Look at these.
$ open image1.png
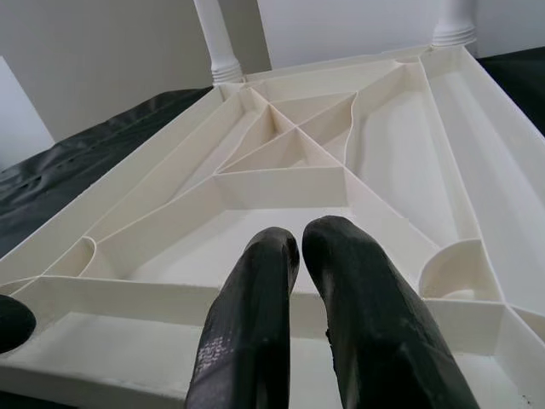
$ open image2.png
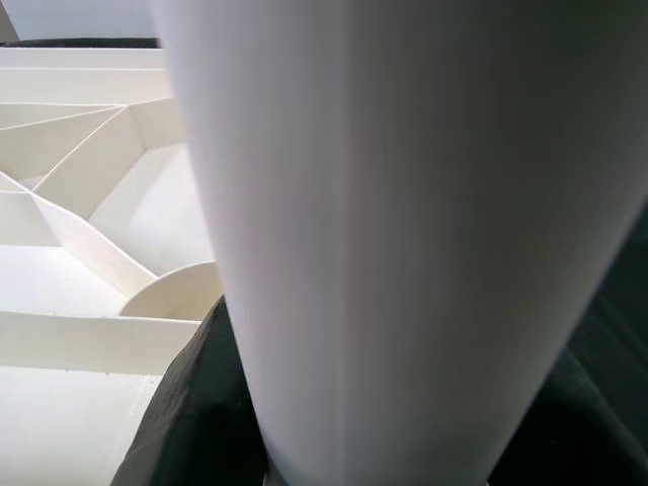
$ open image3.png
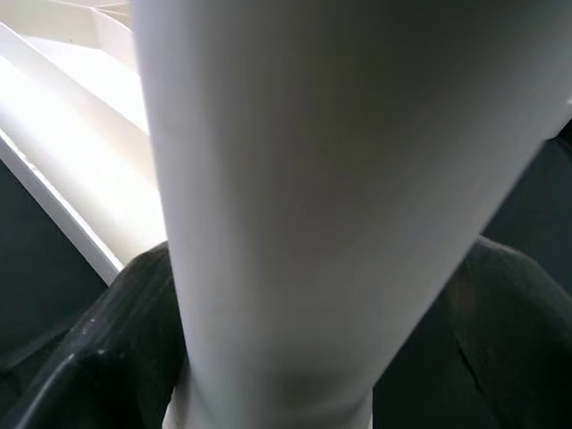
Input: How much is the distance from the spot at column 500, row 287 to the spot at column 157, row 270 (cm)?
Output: roughly 6.3 centimetres
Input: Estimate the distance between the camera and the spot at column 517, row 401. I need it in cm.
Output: roughly 6.2 centimetres
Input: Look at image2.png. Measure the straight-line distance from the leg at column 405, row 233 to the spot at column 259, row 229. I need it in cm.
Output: roughly 1.9 centimetres
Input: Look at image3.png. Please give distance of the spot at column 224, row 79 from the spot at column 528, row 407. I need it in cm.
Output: roughly 7.1 centimetres
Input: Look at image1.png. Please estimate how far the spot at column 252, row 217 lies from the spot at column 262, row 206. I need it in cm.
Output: roughly 1.1 centimetres
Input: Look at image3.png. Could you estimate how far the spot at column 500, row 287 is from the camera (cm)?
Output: roughly 6.6 centimetres
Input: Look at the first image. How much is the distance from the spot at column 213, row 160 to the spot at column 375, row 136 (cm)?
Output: roughly 14.6 centimetres
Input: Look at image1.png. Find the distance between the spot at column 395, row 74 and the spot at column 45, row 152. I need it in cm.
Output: roughly 49.9 centimetres
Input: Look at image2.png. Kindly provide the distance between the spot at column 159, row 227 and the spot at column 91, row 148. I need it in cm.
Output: roughly 8.2 centimetres
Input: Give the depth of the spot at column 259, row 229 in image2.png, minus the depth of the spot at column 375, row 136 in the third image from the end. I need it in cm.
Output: -22.8 centimetres
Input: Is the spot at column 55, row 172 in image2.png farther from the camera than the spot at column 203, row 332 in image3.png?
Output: yes
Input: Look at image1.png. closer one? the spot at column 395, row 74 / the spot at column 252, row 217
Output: the spot at column 252, row 217
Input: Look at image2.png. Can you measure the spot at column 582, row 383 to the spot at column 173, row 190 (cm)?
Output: roughly 25.5 centimetres
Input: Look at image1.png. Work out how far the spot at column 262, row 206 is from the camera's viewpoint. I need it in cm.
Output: roughly 23.9 centimetres
